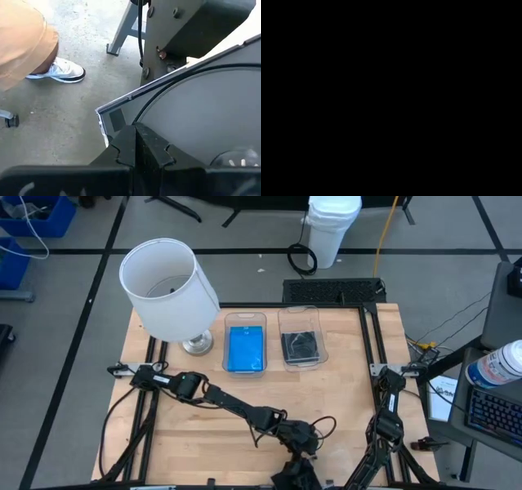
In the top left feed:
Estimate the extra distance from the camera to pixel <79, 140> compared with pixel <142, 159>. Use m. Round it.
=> 0.66 meters.
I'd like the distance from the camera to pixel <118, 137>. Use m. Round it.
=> 0.08 meters.
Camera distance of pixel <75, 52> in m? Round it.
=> 0.79 meters.
